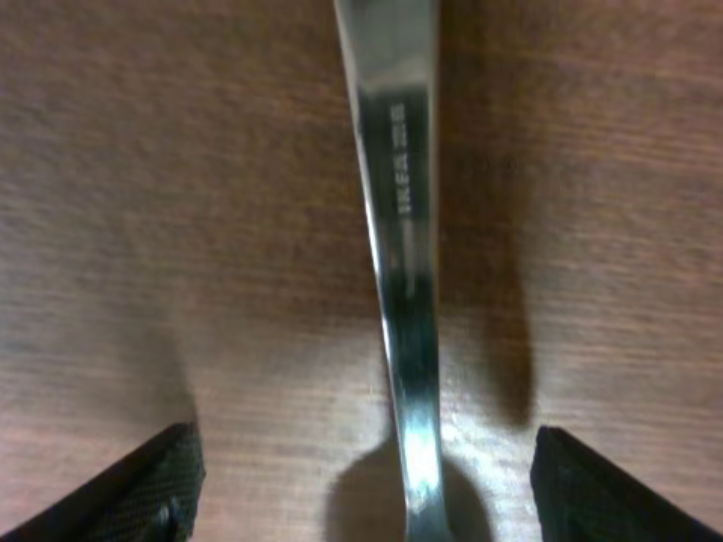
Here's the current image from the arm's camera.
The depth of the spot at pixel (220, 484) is 4.2 inches.
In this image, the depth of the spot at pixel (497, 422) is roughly 4.2 inches.
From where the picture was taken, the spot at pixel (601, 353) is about 4.0 inches away.
